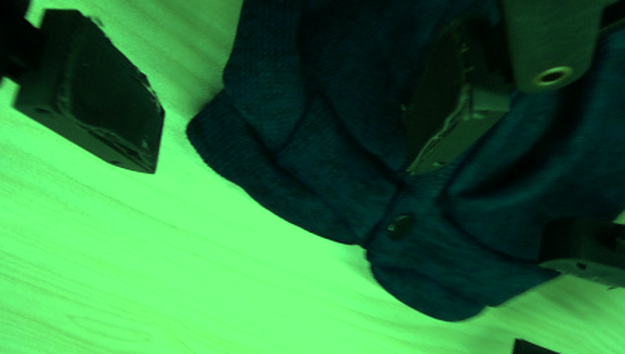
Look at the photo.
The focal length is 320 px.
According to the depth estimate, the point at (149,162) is 84 mm from the camera.
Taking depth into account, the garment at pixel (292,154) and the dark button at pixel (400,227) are 57 mm apart.
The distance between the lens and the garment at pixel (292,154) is 98 mm.
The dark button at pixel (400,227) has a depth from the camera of 127 mm.
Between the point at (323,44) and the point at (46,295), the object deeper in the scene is the point at (46,295).
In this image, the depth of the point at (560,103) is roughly 105 mm.
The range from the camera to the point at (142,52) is 112 mm.
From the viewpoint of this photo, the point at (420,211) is 116 mm away.
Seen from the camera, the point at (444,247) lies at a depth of 132 mm.
